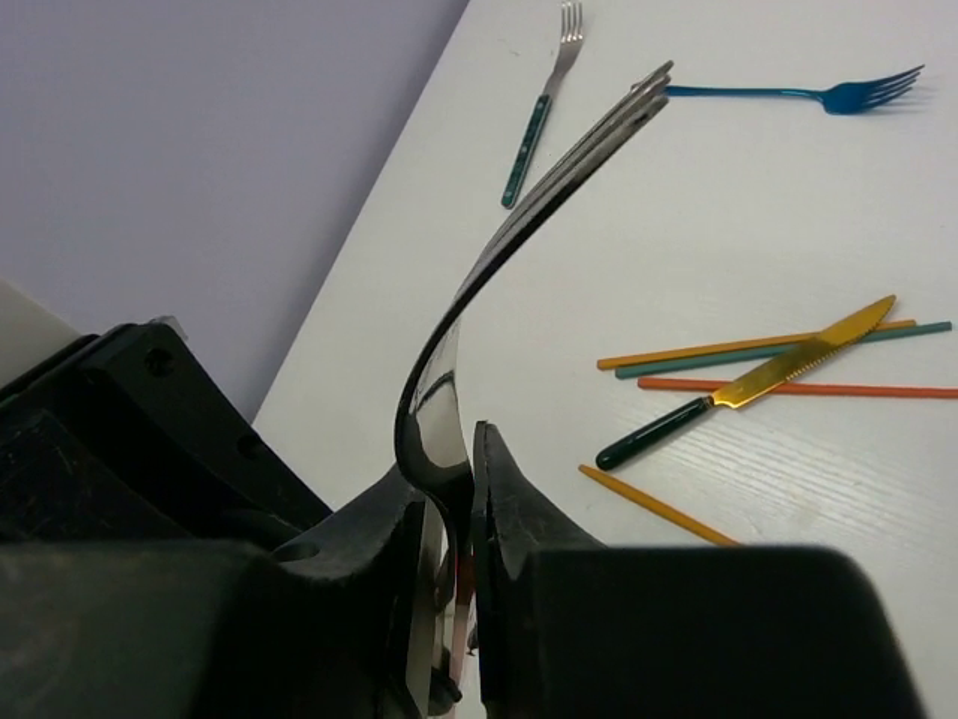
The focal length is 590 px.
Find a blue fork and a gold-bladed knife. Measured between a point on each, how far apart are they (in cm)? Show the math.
Blue fork: pixel (849, 98), depth ≈ 37.8 cm
Gold-bladed knife: pixel (856, 325), depth ≈ 32.6 cm
Offset across the image ≈ 15.3 cm
Depth offset = 37.8 - 32.6 = 5.2 cm
Distance = √(offset across the image² + depth offset²) = √(15.3² + 5.2²) = 16.2 cm
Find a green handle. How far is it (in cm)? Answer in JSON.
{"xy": [544, 104], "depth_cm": 55.5}
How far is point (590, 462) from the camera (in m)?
0.40
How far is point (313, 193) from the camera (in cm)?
68.3
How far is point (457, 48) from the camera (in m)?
0.69
